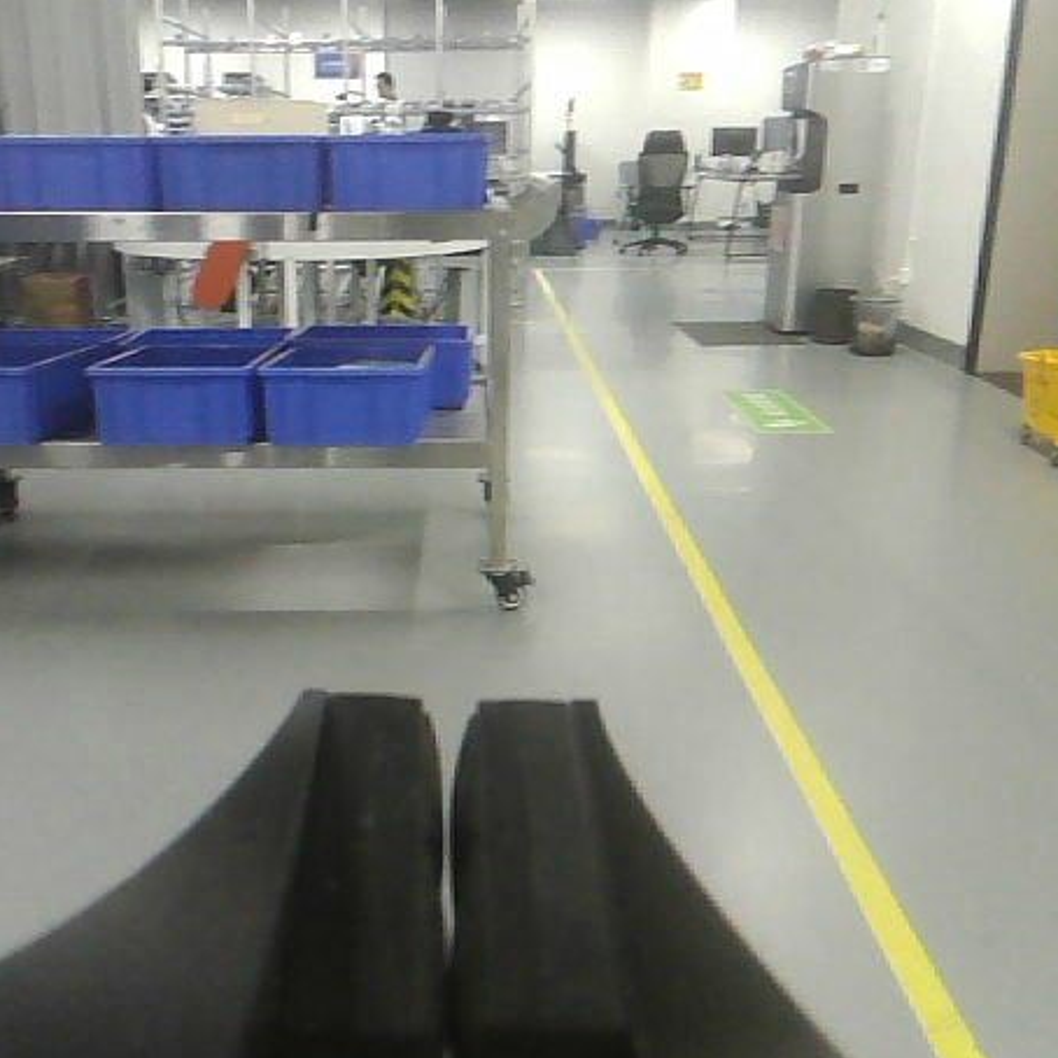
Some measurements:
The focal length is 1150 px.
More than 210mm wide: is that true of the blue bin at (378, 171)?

Nope

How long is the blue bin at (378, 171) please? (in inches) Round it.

My estimate is 12in.

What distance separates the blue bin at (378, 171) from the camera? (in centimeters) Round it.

The camera is 232cm from the blue bin at (378, 171).

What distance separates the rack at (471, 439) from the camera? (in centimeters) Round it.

244cm, roughly.

